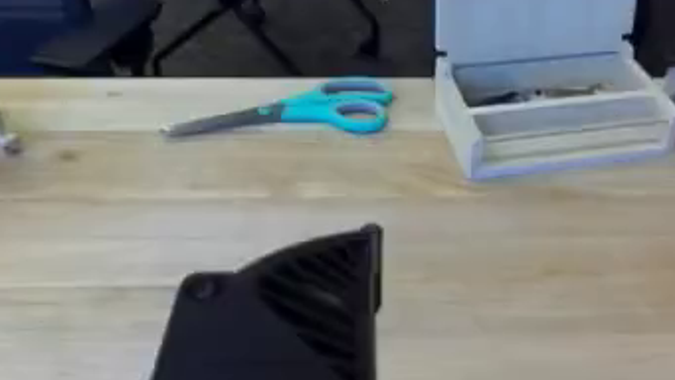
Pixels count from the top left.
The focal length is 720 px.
### What's the z-distance of the spot at (244,109) from the camera? Tell me briefly.
The spot at (244,109) is at a depth of 67.5 cm.

### Could you estimate how far the spot at (551,270) is from the camera? Answer in a sentence.
The image puts the spot at (551,270) at a depth of 52.1 cm.

### Can you tell how far the spot at (482,175) is from the camera? Answer in a sentence.
The spot at (482,175) appears at a camera distance of 59.5 cm.

### In terms of depth, which comes first from the camera: the spot at (149,339) or the spot at (553,187)? Answer in a sentence.
Of the spot at (149,339) and the spot at (553,187), the camera is closer to the spot at (149,339).

